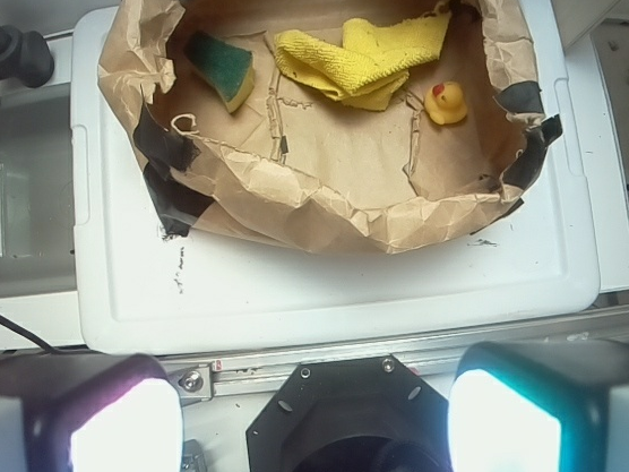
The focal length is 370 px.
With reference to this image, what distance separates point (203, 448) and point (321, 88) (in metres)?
0.294

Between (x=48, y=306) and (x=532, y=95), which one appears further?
(x=48, y=306)

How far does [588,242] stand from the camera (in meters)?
0.295

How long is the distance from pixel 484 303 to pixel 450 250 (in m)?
0.050

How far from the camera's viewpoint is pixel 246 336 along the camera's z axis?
0.286 metres

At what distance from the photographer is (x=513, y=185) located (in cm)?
19.1

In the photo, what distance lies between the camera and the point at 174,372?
0.289m

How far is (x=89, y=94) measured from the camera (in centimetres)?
30.7

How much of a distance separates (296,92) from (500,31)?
6.00 inches

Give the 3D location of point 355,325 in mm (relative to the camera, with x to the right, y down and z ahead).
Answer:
(32, 69, 288)

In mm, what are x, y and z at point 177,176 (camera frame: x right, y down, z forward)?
(-71, -31, 191)

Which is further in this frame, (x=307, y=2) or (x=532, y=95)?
(x=307, y=2)

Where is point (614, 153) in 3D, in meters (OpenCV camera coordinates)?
(0.255, -0.071, 0.304)

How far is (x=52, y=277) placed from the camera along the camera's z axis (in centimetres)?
30.2

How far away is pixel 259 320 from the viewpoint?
0.287m

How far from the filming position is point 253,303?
0.288 metres

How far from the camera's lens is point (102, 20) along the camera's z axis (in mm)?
310

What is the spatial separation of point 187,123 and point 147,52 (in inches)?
2.82

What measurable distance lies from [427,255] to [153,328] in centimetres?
22.3

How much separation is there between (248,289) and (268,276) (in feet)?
0.061
